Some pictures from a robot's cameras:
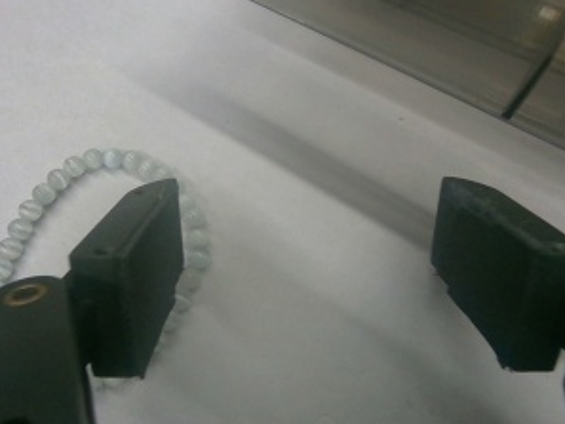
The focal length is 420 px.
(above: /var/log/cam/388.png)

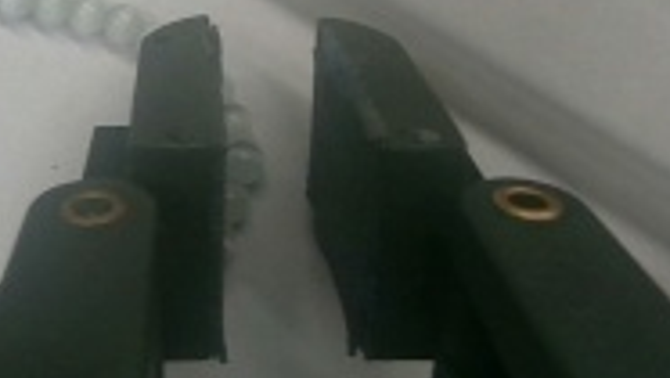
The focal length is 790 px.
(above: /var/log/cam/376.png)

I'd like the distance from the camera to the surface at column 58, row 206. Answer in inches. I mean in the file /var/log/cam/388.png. about 4.6 inches
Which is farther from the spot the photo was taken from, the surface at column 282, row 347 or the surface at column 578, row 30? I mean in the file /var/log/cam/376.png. the surface at column 578, row 30
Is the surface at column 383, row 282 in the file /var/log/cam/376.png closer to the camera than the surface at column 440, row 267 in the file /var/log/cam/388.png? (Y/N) Y
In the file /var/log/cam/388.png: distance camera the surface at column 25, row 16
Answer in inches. about 6.0 inches
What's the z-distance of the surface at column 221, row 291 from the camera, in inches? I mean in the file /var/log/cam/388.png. about 4.2 inches
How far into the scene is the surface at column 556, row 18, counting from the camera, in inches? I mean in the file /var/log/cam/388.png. about 2.5 inches
